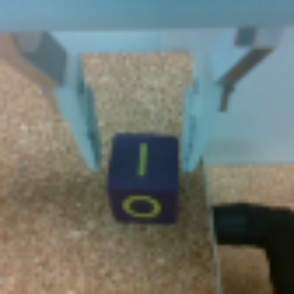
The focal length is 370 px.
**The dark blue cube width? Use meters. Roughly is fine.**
0.03m.

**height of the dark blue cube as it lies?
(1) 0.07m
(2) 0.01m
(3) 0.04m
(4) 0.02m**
3

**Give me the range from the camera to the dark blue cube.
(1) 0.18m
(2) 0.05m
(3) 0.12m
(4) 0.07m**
1

